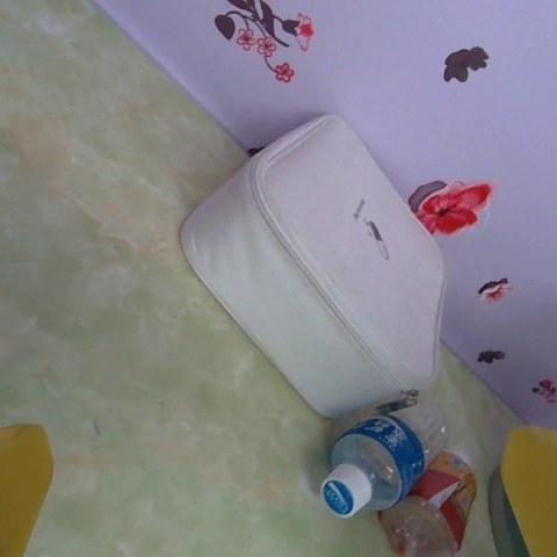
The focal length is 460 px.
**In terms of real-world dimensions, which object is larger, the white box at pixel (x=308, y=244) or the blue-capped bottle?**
The white box

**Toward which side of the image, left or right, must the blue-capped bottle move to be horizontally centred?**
Left

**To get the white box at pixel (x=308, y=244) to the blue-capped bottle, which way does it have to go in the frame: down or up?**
Down

